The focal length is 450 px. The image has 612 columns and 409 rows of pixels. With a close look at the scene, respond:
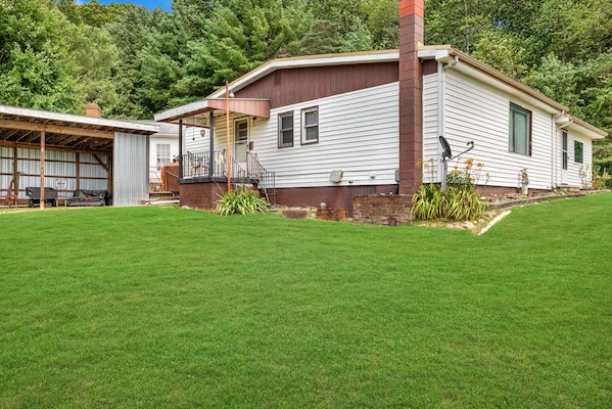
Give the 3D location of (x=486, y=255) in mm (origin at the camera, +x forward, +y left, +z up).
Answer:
(6486, -2605, -729)

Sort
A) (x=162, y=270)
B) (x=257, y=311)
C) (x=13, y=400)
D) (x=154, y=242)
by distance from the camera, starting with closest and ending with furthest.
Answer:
(x=13, y=400)
(x=257, y=311)
(x=162, y=270)
(x=154, y=242)

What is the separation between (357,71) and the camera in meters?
12.0

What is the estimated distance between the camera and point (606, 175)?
67.0ft

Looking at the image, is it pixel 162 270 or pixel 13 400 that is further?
pixel 162 270

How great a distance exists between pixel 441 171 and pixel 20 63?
24082 mm

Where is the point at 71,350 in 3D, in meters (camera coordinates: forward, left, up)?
(3.45, 1.82, -1.13)

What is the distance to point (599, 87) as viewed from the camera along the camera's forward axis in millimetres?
27287

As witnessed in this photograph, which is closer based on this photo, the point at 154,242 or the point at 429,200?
the point at 154,242

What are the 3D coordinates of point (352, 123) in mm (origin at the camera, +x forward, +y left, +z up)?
(11966, -1251, 2163)

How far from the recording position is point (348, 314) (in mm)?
4161

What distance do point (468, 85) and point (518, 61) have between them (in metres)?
24.2

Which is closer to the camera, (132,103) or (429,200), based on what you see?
(429,200)

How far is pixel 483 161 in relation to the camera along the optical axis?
11905 mm

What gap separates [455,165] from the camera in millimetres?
10830

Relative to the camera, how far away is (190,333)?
3.72m

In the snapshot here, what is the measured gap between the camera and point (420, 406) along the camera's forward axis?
271 centimetres

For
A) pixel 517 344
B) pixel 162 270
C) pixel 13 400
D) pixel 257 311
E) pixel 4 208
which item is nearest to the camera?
pixel 13 400

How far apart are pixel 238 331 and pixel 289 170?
1003cm

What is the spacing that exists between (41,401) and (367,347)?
7.38ft

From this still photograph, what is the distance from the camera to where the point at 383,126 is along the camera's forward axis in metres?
11.3

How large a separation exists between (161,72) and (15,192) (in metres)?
18.7

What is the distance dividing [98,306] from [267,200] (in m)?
9.66
